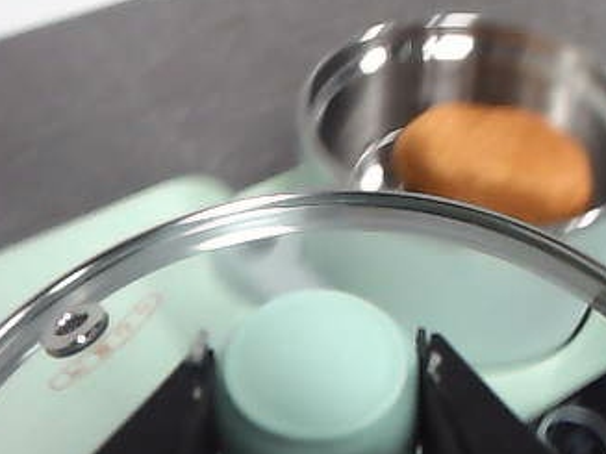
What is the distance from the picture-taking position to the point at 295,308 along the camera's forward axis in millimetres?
116

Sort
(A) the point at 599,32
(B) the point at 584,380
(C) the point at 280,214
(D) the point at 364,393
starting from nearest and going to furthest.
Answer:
(D) the point at 364,393, (C) the point at 280,214, (B) the point at 584,380, (A) the point at 599,32

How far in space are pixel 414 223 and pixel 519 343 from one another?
211 millimetres

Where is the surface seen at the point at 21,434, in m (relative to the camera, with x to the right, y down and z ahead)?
(-0.106, 0.078, 0.328)

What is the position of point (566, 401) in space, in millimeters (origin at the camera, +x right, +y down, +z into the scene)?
(114, 75, 368)

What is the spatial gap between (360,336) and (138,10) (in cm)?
64.1

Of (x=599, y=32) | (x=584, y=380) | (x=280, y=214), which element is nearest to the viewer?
(x=280, y=214)

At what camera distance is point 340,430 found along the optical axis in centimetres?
10.1

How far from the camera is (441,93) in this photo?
43.9 centimetres

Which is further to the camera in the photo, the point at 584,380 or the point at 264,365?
the point at 584,380

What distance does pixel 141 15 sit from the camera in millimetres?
696

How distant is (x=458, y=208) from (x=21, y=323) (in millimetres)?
94

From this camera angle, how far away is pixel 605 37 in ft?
2.224

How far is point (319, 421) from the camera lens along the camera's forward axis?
0.102 meters

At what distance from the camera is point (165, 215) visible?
412 mm

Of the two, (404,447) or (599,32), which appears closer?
(404,447)

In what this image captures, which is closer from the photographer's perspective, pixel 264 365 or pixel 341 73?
pixel 264 365

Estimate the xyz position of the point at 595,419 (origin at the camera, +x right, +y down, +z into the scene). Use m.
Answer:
(0.119, 0.078, 0.347)

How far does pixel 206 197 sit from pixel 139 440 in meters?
0.334

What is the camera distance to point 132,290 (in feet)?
1.238

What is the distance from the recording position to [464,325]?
362mm

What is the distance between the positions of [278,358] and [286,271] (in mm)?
271

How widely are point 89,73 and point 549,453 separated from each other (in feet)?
1.960
